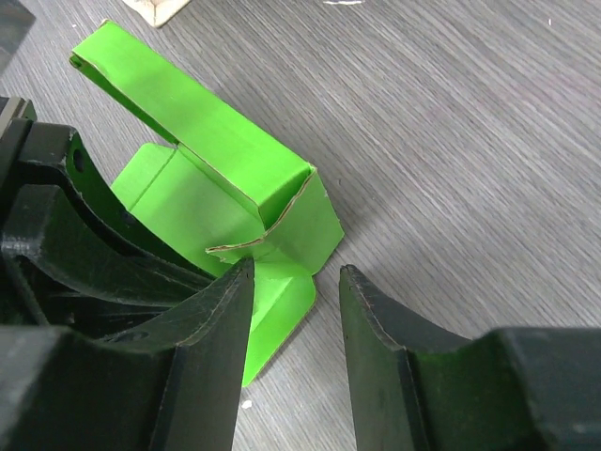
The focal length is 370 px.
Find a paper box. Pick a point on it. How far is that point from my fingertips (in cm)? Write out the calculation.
Where the fingertips would meet: at (295, 269), depth ≈ 14.9 cm
Paper box: at (226, 194), depth ≈ 22.1 cm
Forward = object depth − fingertip depth = 22.1 − 14.9 = 7.2 cm
Right of the fingertips ≈ -4.2 cm
Down from the fingertips ≈ -3.6 cm
Total distance = √(forward² + right² + down²) = √(7.2² + (-4.2)² + (-3.6)²) = 9.1 cm
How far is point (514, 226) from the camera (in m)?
0.17
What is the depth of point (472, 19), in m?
0.20
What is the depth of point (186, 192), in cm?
23.0
